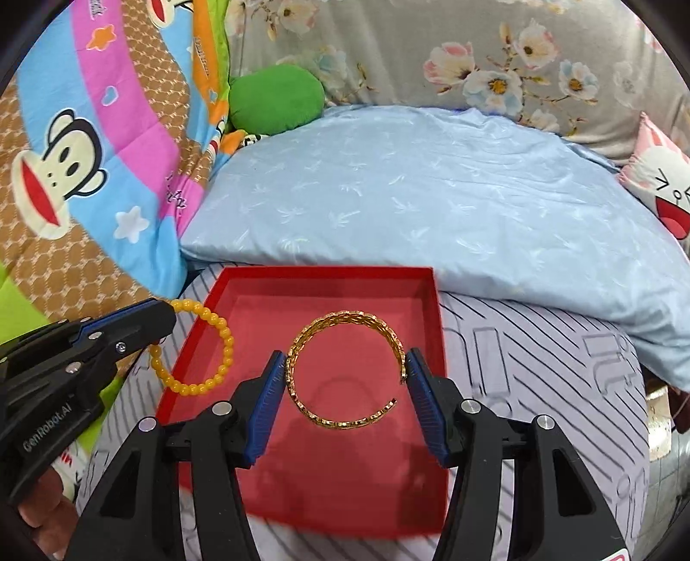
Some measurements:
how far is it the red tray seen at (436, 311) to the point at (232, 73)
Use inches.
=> 39
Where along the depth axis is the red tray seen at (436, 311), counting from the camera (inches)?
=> 9
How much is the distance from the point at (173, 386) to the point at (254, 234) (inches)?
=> 10
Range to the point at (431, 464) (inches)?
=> 7
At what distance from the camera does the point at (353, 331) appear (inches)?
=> 11
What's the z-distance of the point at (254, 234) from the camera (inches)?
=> 14
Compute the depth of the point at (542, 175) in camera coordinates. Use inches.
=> 17
